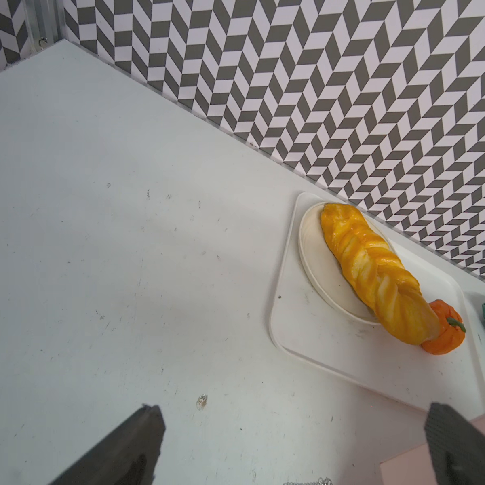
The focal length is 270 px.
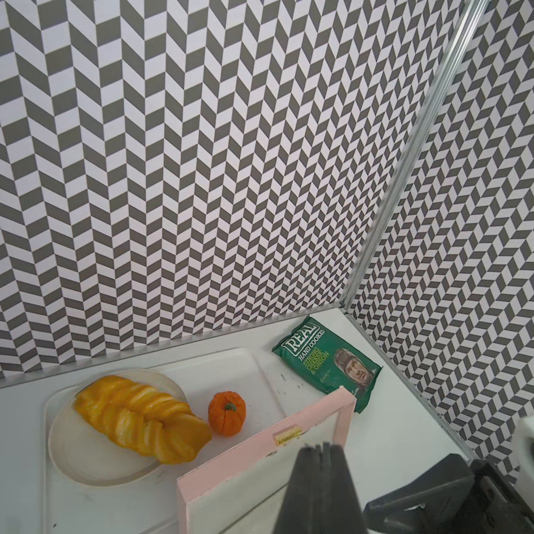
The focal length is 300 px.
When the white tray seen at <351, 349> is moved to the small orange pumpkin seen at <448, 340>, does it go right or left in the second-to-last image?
Right

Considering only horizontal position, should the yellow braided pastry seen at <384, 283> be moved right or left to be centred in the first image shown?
Left

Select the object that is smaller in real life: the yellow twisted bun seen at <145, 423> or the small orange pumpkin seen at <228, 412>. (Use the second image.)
The small orange pumpkin

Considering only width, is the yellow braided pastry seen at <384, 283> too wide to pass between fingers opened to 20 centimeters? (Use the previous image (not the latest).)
No

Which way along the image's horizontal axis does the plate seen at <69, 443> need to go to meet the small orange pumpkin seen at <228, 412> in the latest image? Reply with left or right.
Right

